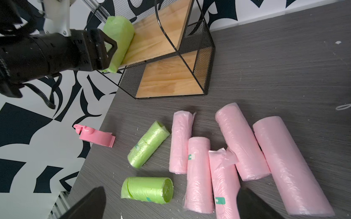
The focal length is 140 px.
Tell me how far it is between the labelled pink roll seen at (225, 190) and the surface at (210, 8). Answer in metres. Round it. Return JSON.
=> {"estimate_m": 0.49}
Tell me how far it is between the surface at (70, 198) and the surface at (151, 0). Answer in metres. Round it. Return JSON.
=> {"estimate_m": 0.77}
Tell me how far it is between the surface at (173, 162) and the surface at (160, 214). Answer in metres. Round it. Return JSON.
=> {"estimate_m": 0.12}
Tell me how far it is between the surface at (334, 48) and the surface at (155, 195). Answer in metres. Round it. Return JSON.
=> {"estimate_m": 0.46}
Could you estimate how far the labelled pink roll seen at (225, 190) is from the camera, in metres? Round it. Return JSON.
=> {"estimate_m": 0.24}
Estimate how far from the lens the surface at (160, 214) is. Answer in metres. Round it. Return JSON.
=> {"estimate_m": 0.33}
